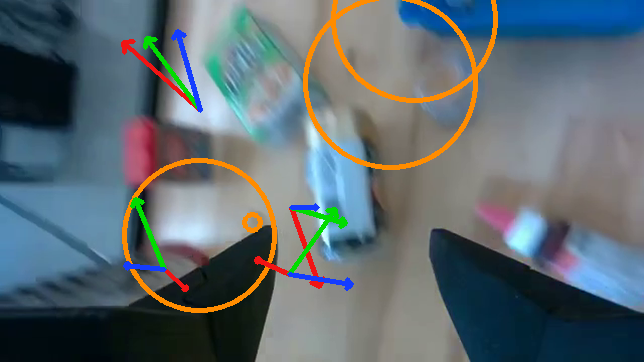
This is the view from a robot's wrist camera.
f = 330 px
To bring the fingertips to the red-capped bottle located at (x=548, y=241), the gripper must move 0.13m right, 0.05m down and 0.08m forward.
